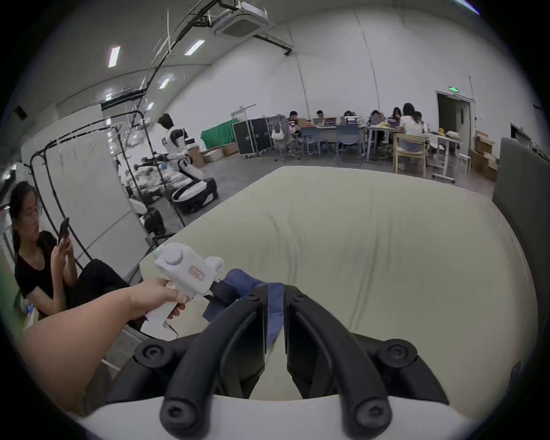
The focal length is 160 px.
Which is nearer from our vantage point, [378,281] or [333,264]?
[378,281]

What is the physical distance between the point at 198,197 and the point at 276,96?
5.744 m

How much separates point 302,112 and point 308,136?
3.024m

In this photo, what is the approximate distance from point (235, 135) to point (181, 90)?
23.837 ft

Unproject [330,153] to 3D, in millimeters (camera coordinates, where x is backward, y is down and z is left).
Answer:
(-4012, -1820, -1501)

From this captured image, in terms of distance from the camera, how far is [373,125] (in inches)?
109.38

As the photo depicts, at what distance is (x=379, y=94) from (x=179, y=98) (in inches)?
439.72

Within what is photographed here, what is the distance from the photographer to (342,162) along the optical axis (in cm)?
310.2

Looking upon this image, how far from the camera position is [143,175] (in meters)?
3.281

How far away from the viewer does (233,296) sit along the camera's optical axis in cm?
33.4

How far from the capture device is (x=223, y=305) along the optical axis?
325mm

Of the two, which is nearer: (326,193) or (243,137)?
(326,193)

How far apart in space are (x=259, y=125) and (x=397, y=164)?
4.446 meters

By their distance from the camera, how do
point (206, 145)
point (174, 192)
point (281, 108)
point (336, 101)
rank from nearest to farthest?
point (174, 192)
point (336, 101)
point (281, 108)
point (206, 145)

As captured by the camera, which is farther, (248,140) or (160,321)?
(248,140)

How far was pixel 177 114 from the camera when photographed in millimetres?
8225

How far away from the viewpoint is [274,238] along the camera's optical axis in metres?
0.647

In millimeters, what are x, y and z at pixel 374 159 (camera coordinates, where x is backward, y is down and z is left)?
(-3036, -1358, -2210)

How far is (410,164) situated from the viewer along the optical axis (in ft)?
8.449

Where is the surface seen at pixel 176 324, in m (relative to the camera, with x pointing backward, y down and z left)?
(-0.373, 0.318, 0.300)

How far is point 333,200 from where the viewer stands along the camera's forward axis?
0.804 meters

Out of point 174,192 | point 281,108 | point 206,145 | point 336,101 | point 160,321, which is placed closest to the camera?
point 160,321

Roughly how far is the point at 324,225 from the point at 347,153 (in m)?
3.987
